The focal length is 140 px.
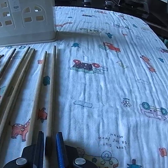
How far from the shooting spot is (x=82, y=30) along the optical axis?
313 mm

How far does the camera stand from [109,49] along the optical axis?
0.847ft

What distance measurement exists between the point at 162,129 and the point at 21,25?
286 mm

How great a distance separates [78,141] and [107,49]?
0.189 m

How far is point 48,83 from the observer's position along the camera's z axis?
0.178m

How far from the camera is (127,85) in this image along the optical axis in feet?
0.632

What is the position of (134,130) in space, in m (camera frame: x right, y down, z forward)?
(0.062, 0.050, 0.143)

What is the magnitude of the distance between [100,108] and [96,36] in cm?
19.3

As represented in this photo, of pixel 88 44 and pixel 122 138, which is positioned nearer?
pixel 122 138

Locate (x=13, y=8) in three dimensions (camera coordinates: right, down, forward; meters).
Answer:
(-0.114, -0.144, 0.194)

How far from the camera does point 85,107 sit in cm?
15.6

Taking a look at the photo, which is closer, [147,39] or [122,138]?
[122,138]

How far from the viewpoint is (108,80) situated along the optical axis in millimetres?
194

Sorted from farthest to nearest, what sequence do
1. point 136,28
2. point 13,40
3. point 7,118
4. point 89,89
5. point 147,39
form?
point 136,28 → point 147,39 → point 13,40 → point 89,89 → point 7,118

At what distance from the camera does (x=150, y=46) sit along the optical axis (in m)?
0.306

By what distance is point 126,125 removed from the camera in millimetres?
146

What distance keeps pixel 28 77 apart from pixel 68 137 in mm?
105

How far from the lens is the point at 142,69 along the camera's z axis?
0.229 metres

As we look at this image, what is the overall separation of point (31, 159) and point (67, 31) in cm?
28.5

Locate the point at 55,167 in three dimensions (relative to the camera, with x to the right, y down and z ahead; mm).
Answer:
(-22, 76, 104)

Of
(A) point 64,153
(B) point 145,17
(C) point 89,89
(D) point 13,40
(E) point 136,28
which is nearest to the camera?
(A) point 64,153

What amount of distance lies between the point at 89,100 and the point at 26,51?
0.145m

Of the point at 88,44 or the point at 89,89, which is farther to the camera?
the point at 88,44
